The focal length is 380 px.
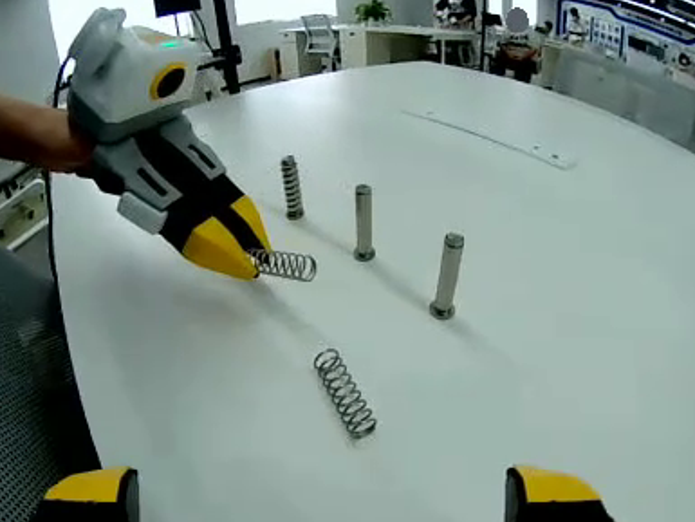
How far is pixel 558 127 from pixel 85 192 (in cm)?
80.5

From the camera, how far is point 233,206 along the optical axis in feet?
0.791

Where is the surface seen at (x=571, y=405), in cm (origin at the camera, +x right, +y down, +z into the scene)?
(13.1, 8.0, 18.2)

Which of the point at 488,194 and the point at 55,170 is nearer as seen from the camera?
the point at 55,170

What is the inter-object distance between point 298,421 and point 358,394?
1.36 inches

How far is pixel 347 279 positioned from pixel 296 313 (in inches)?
1.88

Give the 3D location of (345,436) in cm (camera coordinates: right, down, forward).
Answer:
(0.0, 8.8, 17.8)

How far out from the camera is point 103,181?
0.198m

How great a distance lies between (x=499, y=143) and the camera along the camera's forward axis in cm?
51.2

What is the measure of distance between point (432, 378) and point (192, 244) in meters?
0.160

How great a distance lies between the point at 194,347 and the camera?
0.226m

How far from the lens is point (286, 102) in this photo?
0.720 meters

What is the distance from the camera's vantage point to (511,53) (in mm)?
3361

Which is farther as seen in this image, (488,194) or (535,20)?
(535,20)

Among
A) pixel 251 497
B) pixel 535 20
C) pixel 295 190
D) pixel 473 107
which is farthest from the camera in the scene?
pixel 535 20

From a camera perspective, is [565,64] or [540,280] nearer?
[540,280]

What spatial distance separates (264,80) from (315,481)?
17.042 ft

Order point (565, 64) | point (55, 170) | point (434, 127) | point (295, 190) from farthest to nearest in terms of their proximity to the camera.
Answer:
point (565, 64)
point (434, 127)
point (295, 190)
point (55, 170)

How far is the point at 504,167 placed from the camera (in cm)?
44.1

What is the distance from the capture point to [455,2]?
10.979 ft

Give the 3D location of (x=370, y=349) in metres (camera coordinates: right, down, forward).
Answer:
(0.014, 0.053, 0.223)

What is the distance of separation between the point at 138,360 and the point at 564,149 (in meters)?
0.611

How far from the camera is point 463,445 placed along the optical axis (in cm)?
17.0
